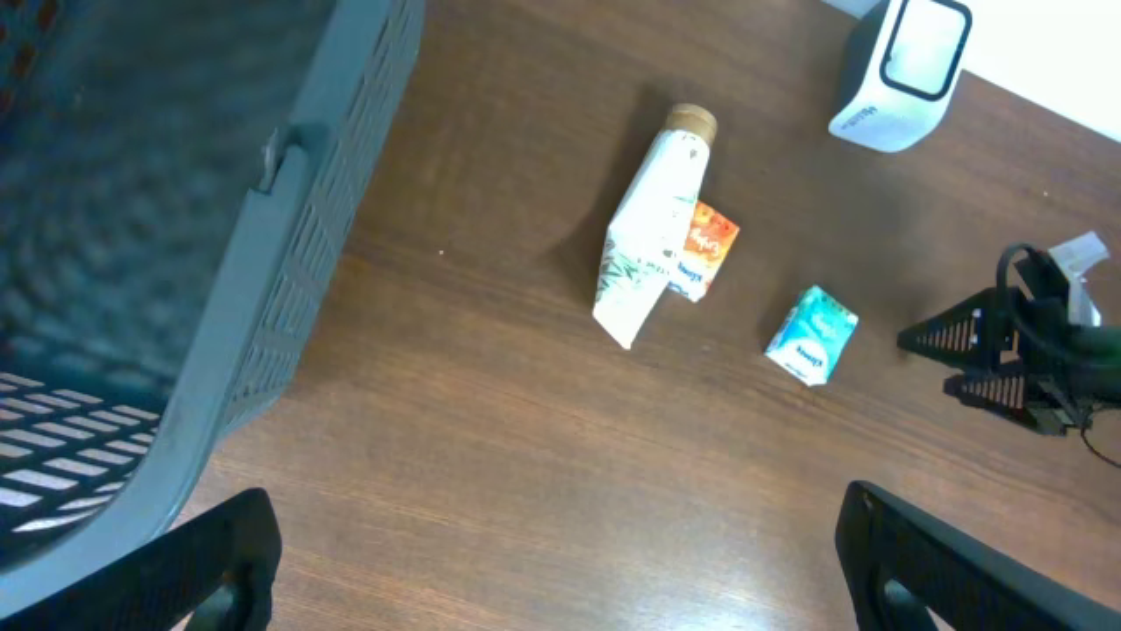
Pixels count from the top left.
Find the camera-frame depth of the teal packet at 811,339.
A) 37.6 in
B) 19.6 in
B
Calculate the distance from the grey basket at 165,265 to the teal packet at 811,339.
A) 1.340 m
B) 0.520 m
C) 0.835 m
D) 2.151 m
B
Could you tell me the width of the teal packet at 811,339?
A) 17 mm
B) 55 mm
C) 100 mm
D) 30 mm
B
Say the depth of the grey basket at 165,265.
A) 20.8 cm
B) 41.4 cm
B
